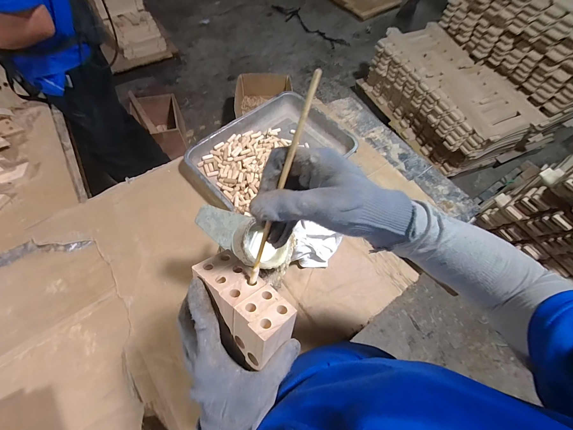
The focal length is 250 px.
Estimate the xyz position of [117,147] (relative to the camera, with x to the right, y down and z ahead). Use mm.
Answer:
(-645, -255, 940)

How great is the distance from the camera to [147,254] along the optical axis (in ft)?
1.774

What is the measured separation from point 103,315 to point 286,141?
0.579m

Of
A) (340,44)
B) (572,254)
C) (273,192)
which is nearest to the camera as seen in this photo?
(273,192)

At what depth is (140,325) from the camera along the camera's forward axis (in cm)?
48.3

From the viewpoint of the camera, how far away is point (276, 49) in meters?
2.222

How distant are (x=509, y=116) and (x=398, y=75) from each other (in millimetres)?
662

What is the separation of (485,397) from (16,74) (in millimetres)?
1259

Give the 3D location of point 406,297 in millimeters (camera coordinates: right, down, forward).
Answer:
(622, 429, 1280)

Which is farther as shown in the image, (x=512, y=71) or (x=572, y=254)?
(x=512, y=71)

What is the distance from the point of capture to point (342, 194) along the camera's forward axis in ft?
0.605

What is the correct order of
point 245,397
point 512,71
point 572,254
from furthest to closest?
point 512,71, point 572,254, point 245,397

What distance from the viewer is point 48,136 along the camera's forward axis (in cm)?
77.4

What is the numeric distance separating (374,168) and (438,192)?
0.182 metres

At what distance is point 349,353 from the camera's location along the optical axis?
16.19 inches

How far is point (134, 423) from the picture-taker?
415mm

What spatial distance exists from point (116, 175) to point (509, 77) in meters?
2.157

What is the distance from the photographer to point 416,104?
1.534 m

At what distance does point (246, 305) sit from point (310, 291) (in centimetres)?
34.0

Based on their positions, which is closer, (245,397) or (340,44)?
(245,397)

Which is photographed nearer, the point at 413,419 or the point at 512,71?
the point at 413,419

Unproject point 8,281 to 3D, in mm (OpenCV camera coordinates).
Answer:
(-554, 133, 491)

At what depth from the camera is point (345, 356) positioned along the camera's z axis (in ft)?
1.303
